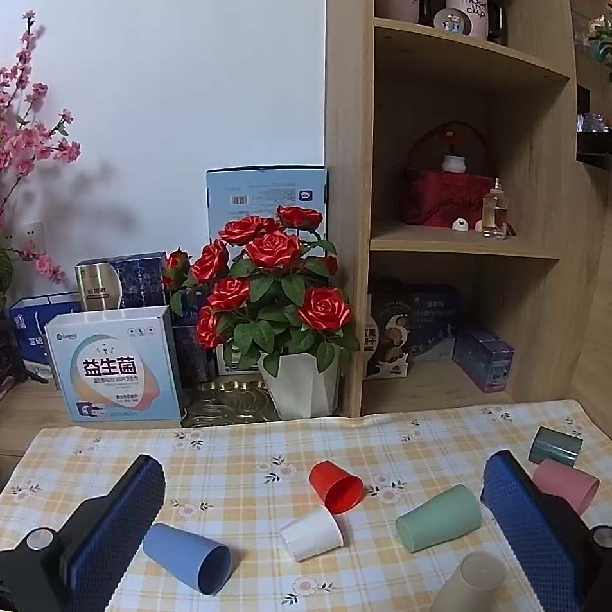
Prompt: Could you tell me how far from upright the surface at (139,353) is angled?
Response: 0 deg

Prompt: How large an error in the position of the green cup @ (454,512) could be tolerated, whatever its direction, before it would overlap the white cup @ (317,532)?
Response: 0.077 m

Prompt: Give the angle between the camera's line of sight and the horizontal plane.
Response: 19 deg

